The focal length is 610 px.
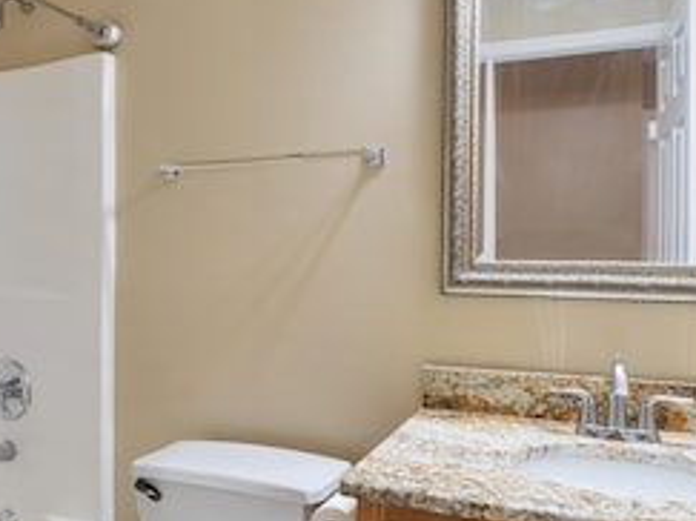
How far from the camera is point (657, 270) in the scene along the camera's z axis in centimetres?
127

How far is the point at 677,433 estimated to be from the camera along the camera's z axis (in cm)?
124

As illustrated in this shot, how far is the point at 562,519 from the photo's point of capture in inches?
33.5

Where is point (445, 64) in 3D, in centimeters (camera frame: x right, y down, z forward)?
(21, -45, 140)

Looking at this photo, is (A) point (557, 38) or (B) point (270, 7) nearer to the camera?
(A) point (557, 38)

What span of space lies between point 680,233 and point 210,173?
1111 millimetres

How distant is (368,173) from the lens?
58.3 inches

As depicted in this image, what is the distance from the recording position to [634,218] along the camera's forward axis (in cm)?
128

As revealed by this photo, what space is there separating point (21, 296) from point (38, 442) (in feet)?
1.43

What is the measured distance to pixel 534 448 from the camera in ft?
3.83

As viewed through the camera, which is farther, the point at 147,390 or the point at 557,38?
the point at 147,390

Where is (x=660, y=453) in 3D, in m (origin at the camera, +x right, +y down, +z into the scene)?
(0.56, 0.35, 1.14)

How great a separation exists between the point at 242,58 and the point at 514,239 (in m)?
0.84

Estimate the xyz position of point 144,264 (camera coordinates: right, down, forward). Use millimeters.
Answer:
(-577, 10, 1692)

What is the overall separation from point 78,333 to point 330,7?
1135 mm

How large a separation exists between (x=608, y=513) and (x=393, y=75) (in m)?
1.02

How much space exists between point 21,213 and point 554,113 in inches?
59.7

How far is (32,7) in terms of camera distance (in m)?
1.77

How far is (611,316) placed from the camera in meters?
1.31

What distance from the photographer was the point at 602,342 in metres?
1.31
